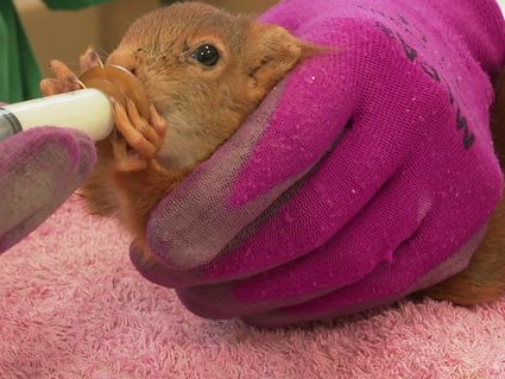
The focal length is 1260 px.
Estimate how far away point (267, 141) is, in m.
0.39
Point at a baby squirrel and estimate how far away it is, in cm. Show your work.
Position in the image: (178, 100)
Edges: (88, 204), (252, 19)
Apparent span = sqrt((252 - 88)^2 + (204 - 19)^2) = 247 px
True span ≈ 8.0 cm
Depth = focal length * true span / apparent span = 1260 * 8.0 / 247 = 40.8 cm
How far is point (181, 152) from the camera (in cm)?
40.0
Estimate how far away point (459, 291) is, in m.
0.44
